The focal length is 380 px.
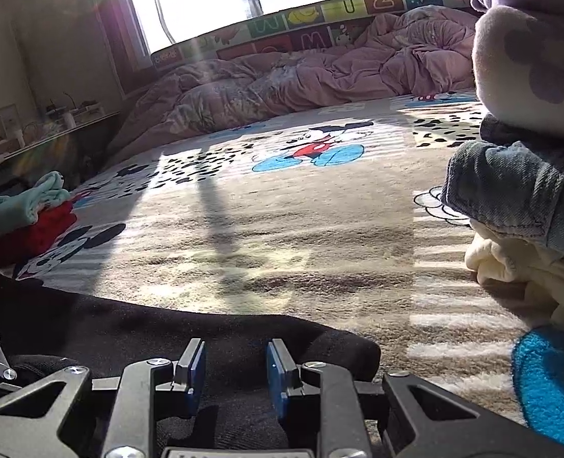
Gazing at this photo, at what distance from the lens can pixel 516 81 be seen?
15.5 cm

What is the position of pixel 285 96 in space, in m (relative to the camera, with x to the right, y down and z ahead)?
(0.019, -0.467, 1.285)

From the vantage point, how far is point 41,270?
0.417 meters

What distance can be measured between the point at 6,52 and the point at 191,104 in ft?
5.133

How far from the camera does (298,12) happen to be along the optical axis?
1.454 m

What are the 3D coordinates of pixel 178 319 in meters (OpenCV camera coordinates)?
(-0.060, 0.052, 0.209)

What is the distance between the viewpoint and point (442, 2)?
1.266m

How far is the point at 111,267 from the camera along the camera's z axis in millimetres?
370

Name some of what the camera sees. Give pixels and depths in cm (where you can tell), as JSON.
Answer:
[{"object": "black garment", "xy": [293, 347]}, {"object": "crumpled pink duvet", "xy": [318, 72], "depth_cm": 128.4}, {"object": "cluttered desk", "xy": [41, 137]}]

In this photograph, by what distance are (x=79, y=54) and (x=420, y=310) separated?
227.5 centimetres

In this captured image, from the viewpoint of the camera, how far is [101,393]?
0.077 meters

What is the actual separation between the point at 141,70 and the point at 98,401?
200.5cm

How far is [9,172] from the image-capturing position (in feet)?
4.657

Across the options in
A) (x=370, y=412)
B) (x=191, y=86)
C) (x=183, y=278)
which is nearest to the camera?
(x=370, y=412)

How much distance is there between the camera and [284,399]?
0.282ft

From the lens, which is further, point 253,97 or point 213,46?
point 213,46

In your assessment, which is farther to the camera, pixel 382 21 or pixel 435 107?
pixel 382 21

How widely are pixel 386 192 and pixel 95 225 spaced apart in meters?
0.430
